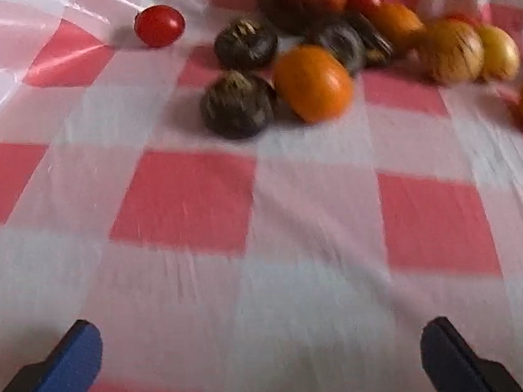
[request] Suppose the image were accidentally flipped top-to-bottom. On which side of centre would the cherry tomato seen at (157, 24) then be, left or right?
Options: right | left
[reply] left
[request] If the dark fruit seen at (237, 103) tows the cherry tomato seen at (157, 24) behind it, which way is the pair heading in the image, left or right?
Options: left | right
[reply] right
